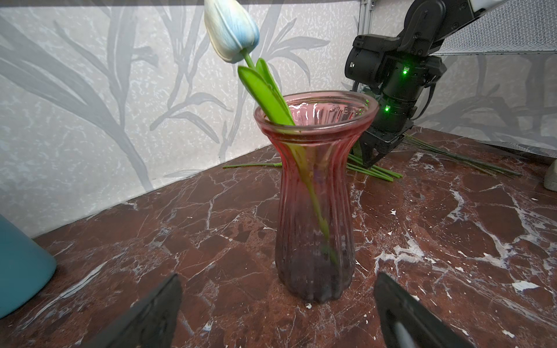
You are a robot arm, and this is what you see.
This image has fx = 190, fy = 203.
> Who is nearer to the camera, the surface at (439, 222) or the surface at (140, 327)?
The surface at (140, 327).
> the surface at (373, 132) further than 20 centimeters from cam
Yes.
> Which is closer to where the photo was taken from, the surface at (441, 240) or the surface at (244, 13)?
The surface at (244, 13).
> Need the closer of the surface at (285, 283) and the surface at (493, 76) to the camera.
The surface at (285, 283).
